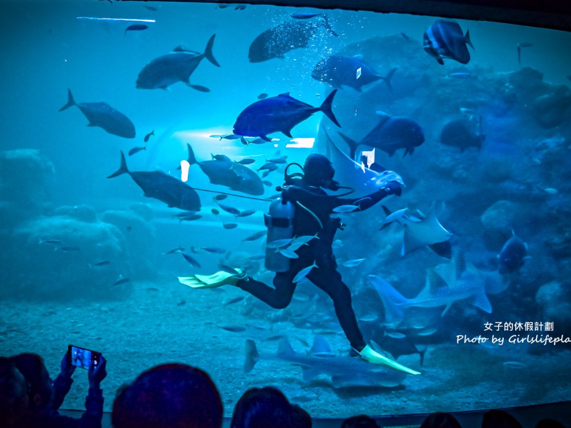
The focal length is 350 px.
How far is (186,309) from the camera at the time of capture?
27.5 ft

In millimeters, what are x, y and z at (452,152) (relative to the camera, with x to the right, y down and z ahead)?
(3877, -1440, 8172)

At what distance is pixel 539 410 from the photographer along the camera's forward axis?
10.3 feet

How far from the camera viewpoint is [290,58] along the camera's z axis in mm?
11529

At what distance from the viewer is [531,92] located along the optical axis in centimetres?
841

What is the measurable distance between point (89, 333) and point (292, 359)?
4570 mm

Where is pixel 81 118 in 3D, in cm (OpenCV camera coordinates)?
(-1834, -863, 3053)

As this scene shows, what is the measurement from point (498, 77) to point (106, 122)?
29.5 feet

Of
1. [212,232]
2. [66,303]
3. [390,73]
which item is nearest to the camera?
[390,73]

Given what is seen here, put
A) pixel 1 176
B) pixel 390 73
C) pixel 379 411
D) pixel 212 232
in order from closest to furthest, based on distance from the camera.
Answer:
pixel 379 411
pixel 390 73
pixel 1 176
pixel 212 232

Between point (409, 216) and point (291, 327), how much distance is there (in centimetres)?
362

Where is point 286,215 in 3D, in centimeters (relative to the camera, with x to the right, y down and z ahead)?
(0, 2, 361)

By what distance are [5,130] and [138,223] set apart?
19.6 metres

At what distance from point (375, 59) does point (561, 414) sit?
8.91 m

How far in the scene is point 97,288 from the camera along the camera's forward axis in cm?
969

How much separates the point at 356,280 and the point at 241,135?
539 cm

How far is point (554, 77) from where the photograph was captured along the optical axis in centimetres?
1030

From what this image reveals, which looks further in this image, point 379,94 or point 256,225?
point 256,225

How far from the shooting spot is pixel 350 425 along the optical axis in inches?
76.4

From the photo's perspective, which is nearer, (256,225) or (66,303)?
(66,303)

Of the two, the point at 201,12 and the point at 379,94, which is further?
the point at 201,12

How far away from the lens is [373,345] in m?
5.75

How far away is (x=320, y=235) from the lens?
3.74 m
